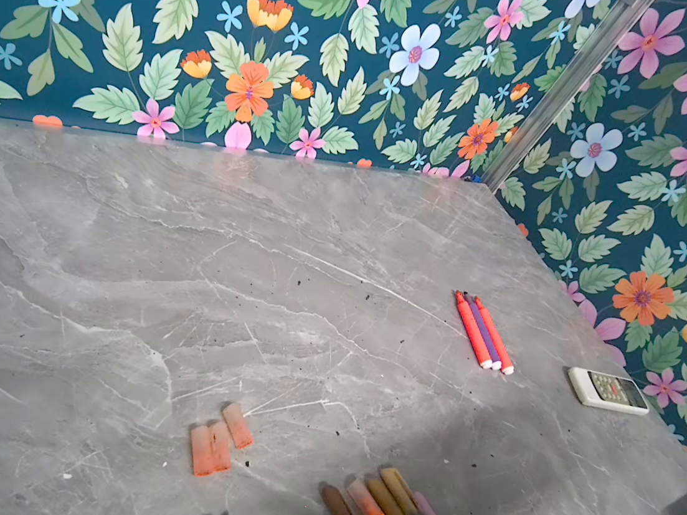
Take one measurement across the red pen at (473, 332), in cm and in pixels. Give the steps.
Physical size ≈ 11.4 cm
Opposite edges: (457, 291), (487, 367)
Apparent size = sqrt((487 - 457)^2 + (367 - 291)^2) = 82 px
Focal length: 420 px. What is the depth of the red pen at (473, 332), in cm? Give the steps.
Depth = focal length * physical size / apparent size = 420 * 11.4 / 82 = 58.4 cm
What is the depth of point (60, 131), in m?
0.514
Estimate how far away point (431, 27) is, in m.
0.624
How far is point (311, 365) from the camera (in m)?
0.458
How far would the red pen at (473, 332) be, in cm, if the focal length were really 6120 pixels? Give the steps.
Depth = focal length * physical size / apparent size = 6120 * 11.4 / 82 = 850.8 cm
